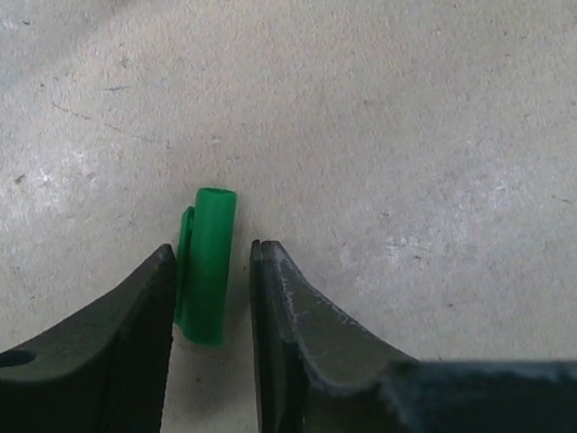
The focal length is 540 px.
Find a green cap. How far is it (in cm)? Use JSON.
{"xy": [204, 251], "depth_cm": 14.5}
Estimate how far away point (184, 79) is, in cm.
14.8
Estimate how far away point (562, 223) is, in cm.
15.8
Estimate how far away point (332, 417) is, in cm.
3.7
